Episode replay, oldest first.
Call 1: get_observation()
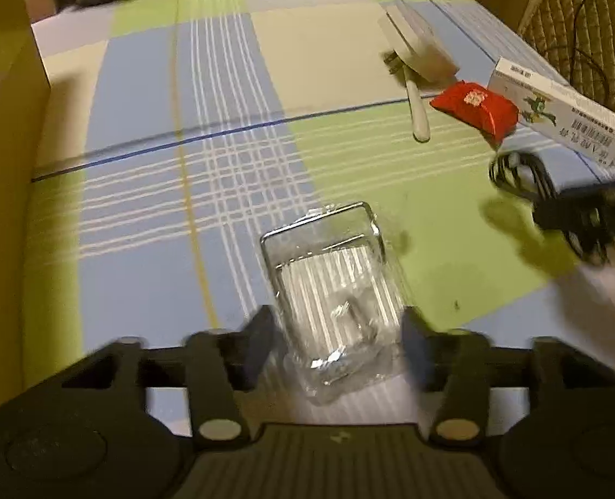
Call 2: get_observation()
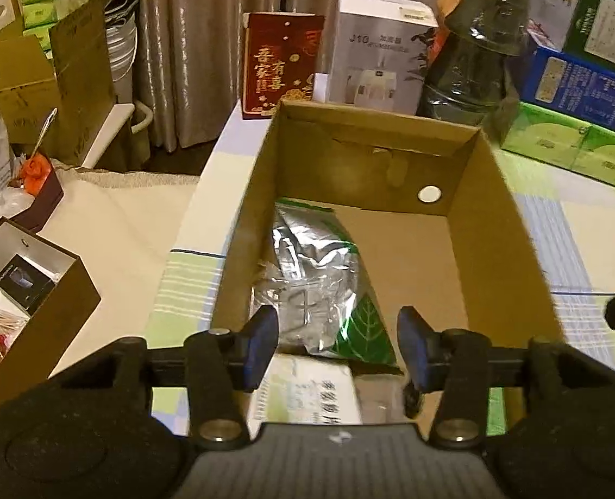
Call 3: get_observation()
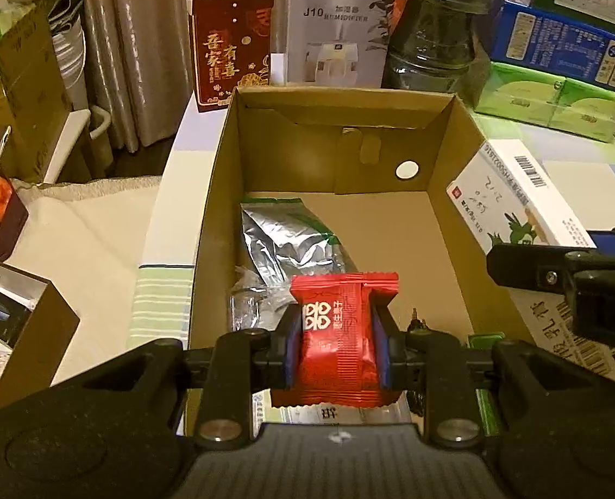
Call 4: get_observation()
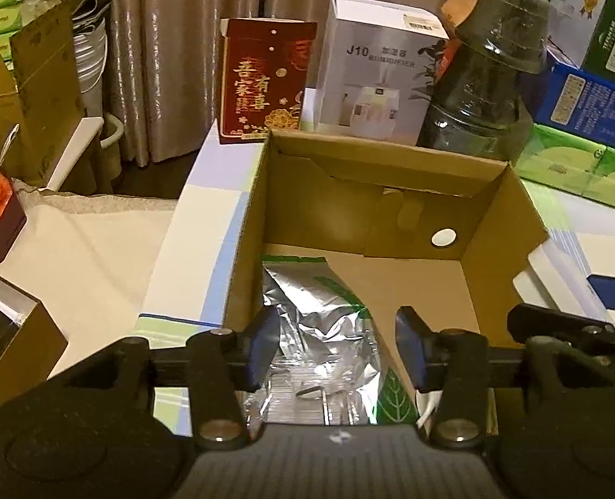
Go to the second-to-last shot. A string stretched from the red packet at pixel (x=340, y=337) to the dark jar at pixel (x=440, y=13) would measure 46.9 cm.
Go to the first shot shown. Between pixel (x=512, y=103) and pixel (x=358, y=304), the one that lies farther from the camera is pixel (x=512, y=103).
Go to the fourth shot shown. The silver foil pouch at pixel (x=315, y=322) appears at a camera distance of 29.8 cm.
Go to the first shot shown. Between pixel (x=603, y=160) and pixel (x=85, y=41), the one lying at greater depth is pixel (x=85, y=41).
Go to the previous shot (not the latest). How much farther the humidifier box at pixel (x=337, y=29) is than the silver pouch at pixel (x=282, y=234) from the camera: 11.0 cm.
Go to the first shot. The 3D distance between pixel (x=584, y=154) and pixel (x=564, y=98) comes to 5.3 cm.
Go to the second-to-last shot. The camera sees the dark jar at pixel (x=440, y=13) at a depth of 43.1 cm.
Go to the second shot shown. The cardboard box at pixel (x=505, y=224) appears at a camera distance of 31.3 cm.
